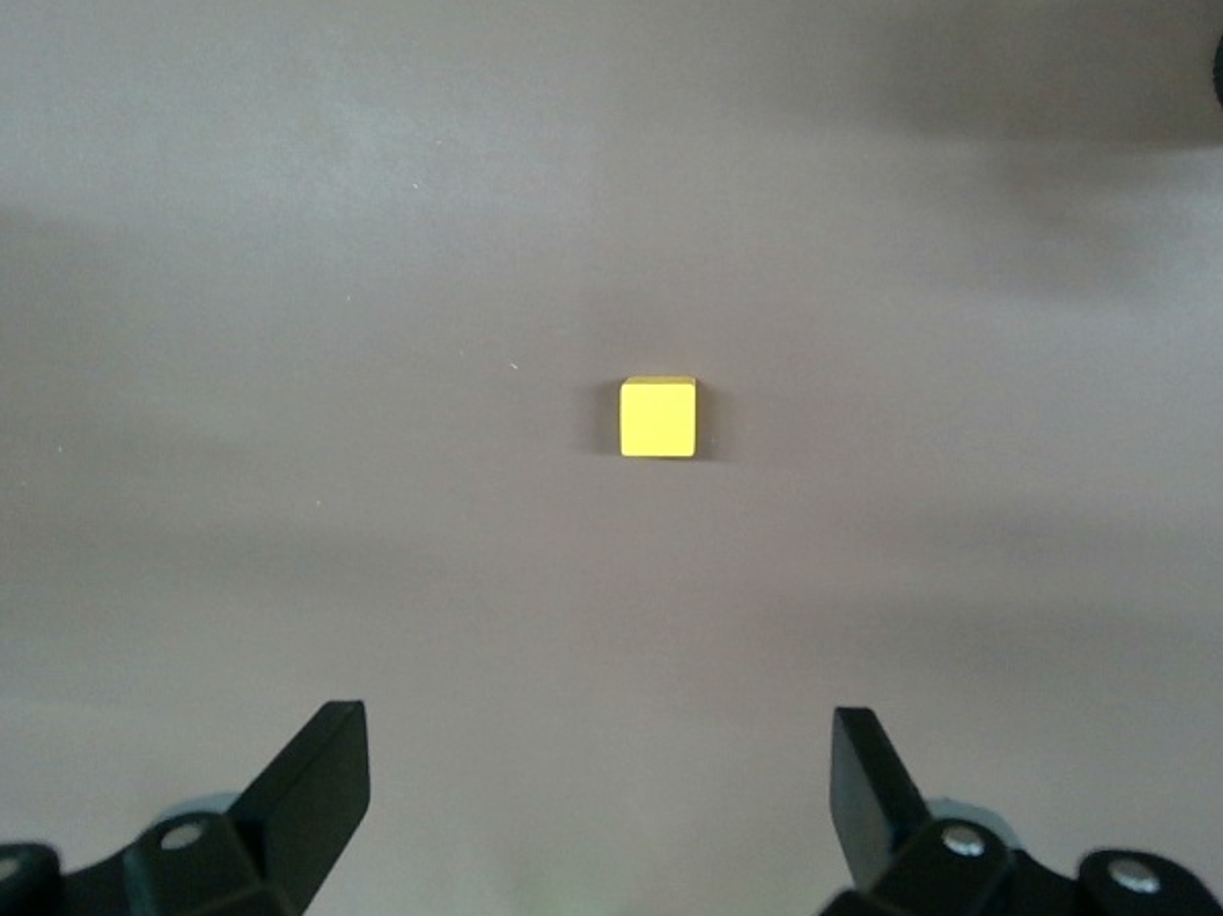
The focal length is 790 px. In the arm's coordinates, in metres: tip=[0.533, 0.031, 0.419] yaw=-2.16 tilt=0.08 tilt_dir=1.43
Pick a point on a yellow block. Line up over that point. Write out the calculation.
Yellow block: at (657, 405)
Spot straight below the gripper: (677, 443)
Gap right in the image ≈ -0.013 m
Gap up in the image ≈ 0.026 m
Image right, in the arm's axes = (cos(yaw), sin(yaw)) = (cos(-2.16), sin(-2.16)) = (-0.556, -0.831)
Image up, in the arm's axes = (-sin(yaw), cos(yaw)) = (0.831, -0.556)
Move = gap right · image right + gap up · image up = -0.013 · (-0.556, -0.831) + 0.026 · (0.831, -0.556) = (0.029, -0.004) m
Goal = tip + move = (0.533, 0.031) + (0.029, -0.004) = (0.562, 0.027) m
Distance to move = √(0.029² + (-0.004)²) = 0.029 m
Lined up already (within 0.02 m)? 0.029 ≥ 0.02, so no
